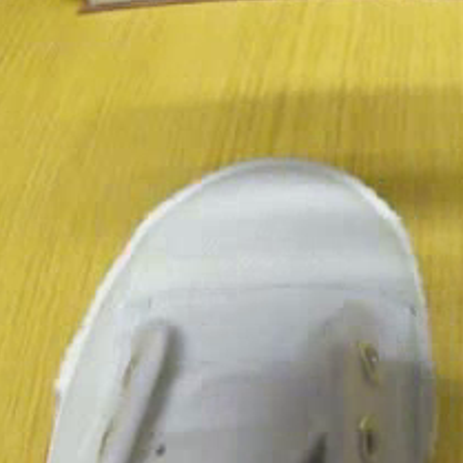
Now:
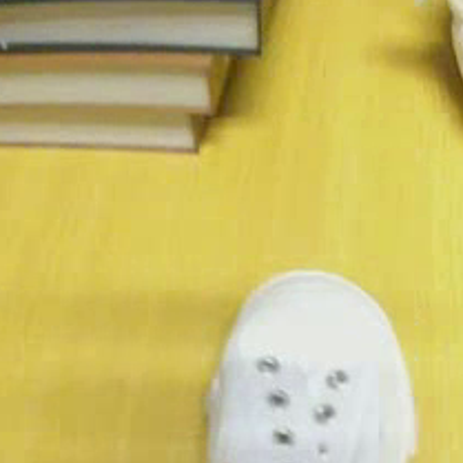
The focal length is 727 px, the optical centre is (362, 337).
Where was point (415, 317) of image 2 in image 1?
out of view
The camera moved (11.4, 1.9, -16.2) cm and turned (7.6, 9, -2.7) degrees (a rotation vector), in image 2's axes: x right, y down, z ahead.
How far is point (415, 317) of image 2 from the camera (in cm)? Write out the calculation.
Same point in image 1: out of view, so can't triangulate
Depth ~ 37.9 cm
